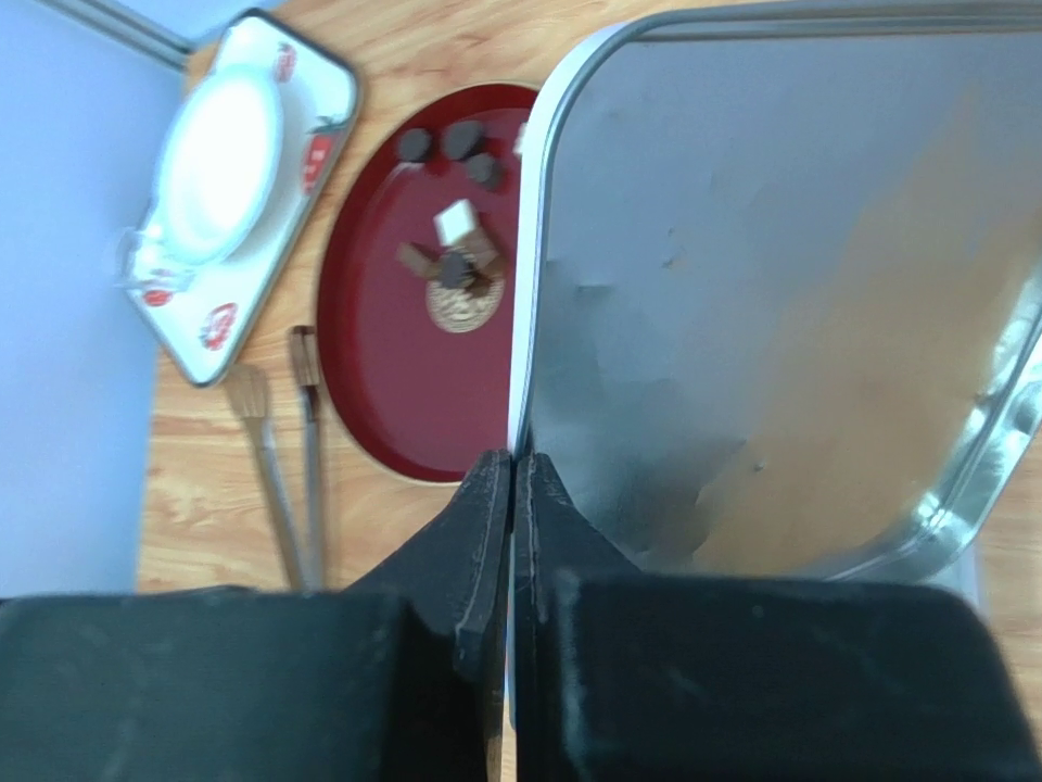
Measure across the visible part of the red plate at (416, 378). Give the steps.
True span: about 29.3 cm
Edges: (402, 473), (434, 102)
Span in pixels = sqrt((434 - 402)^2 + (473 - 102)^2) = 372 px
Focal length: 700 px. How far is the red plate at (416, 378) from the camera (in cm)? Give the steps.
Depth = focal length * true span / span in pixels = 700 * 29.3 / 372 = 55.1 cm
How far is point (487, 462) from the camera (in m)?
0.134
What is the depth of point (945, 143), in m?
0.156
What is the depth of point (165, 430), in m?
0.769
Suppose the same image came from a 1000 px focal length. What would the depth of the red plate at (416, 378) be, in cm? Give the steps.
Depth = focal length * true span / span in pixels = 1000 * 29.3 / 372 = 78.8 cm
